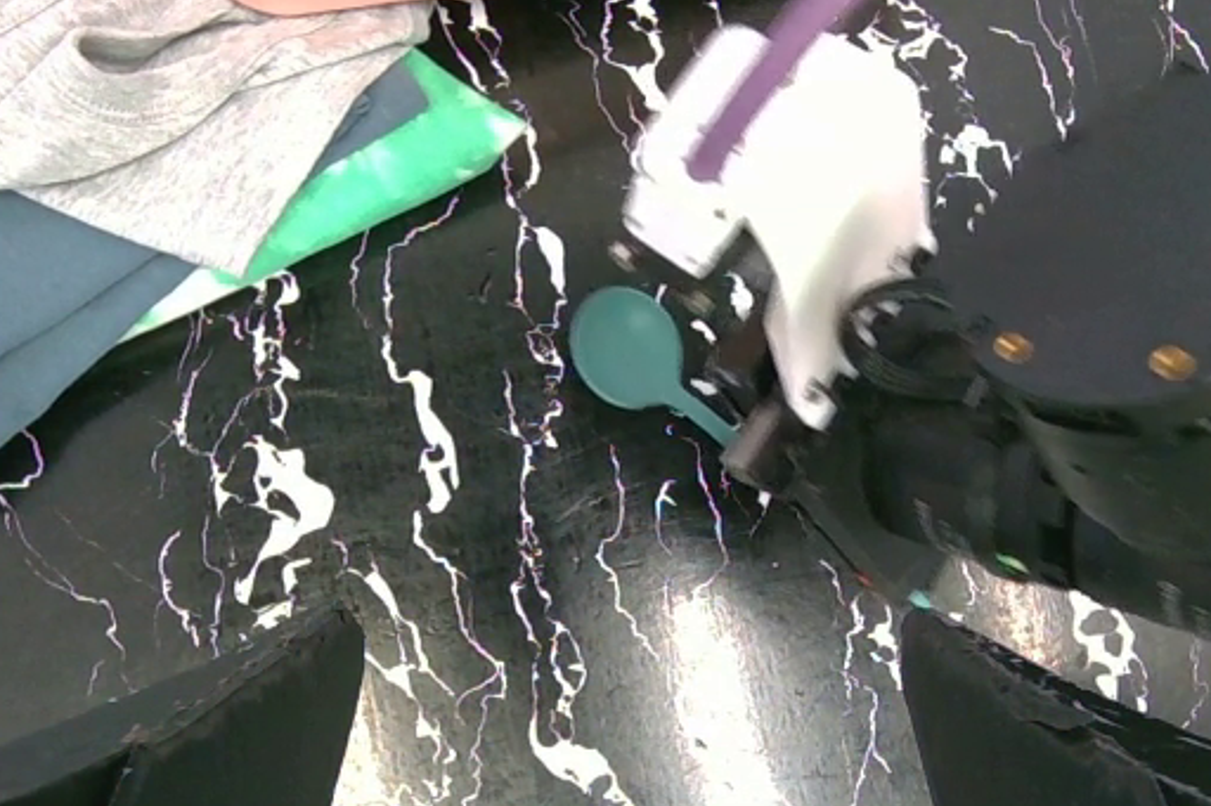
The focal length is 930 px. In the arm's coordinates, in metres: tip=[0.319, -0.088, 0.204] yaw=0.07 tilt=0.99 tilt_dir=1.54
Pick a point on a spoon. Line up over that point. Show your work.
Spoon: pixel (627, 346)
Going straight down, the gripper lands at: (559, 621)
Gap right in the picture ≈ 0.022 m
Gap up in the picture ≈ 0.102 m
Picture right, in the arm's axes = (cos(yaw), sin(yaw)) = (cos(0.07), sin(0.07)) = (0.998, 0.070)
Picture up, in the arm's axes = (-sin(yaw), cos(yaw)) = (-0.070, 0.998)
Move = gap right × picture right + gap up × picture up = 0.022 × (0.998, 0.070) + 0.102 × (-0.070, 0.998) = (0.015, 0.103) m
New position = tip + move = (0.319, -0.088) + (0.015, 0.103) = (0.334, 0.015) m
Distance to move = √(0.015² + 0.103²) = 0.104 m
Already lined up (within 0.02 m)? 0.104 ≥ 0.02, so no
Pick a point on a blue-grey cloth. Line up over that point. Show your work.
Blue-grey cloth: pixel (13, 294)
Going straight down, the gripper lands at: (559, 621)
Gap right in the picture ≈ -0.175 m
Gap up in the picture ≈ 0.098 m
Picture right, in the arm's axes = (cos(yaw), sin(yaw)) = (cos(0.07), sin(0.07)) = (0.998, 0.070)
Picture up, in the arm's axes = (-sin(yaw), cos(yaw)) = (-0.070, 0.998)
Move = gap right × picture right + gap up × picture up = -0.175 × (0.998, 0.070) + 0.098 × (-0.070, 0.998) = (-0.182, 0.086) m
New position = tip + move = (0.319, -0.088) + (-0.182, 0.086) = (0.137, -0.002) m
Distance to move = √((-0.182)² + 0.086²) = 0.201 m
Already lined up (within 0.02 m)? 0.201 ≥ 0.02, so no
